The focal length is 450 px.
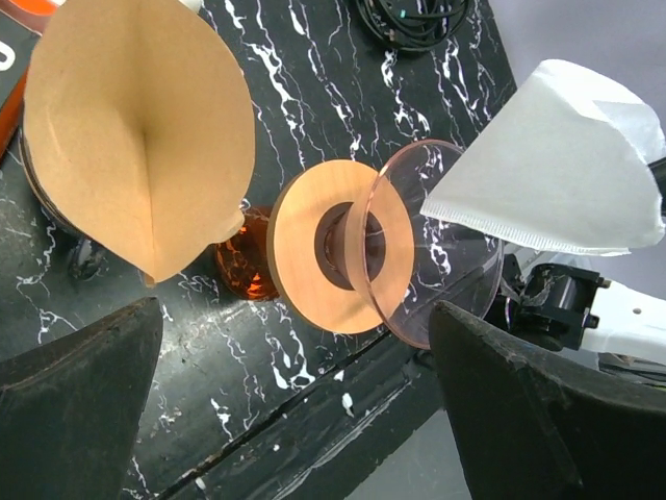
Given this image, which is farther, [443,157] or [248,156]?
[443,157]

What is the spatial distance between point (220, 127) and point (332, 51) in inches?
13.10

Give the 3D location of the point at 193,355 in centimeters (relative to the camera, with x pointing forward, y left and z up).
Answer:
(38.4, 12.3, -9.2)

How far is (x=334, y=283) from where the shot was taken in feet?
0.995

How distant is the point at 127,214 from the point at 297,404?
29.9 cm

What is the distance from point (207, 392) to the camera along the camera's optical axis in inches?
15.33

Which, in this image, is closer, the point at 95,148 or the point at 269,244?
the point at 95,148

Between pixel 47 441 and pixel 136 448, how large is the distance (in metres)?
0.319

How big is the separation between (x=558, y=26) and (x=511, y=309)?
41.4cm

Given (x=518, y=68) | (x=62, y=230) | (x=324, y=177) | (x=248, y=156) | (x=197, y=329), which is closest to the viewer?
(x=248, y=156)

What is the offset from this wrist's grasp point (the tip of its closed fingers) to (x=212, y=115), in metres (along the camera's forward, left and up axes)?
(0.060, 0.044, 0.083)

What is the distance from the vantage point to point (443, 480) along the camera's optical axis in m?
0.550

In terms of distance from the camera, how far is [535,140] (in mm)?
187

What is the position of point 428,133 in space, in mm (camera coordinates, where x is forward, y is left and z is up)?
(571, -118, 144)

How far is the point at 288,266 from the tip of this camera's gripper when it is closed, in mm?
137

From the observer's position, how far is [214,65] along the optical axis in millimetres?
191

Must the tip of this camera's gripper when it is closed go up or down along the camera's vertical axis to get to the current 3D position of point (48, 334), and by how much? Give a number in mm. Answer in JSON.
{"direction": "down", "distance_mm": 45}

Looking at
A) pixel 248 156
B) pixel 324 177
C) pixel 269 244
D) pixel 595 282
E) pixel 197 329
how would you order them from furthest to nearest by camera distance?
pixel 595 282 → pixel 197 329 → pixel 324 177 → pixel 269 244 → pixel 248 156

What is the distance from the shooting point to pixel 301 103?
1.529 ft

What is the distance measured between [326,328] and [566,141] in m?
0.178

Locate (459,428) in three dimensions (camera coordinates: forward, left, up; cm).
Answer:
(12.4, -3.4, -4.9)

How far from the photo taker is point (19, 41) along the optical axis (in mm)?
279

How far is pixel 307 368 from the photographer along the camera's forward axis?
44.9cm

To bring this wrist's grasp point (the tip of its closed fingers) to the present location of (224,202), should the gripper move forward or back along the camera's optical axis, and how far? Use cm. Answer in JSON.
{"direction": "forward", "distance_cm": 5.3}

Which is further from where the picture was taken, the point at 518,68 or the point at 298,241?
the point at 518,68

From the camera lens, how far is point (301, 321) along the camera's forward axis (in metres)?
0.449

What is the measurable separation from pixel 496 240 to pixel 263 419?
10.95 inches
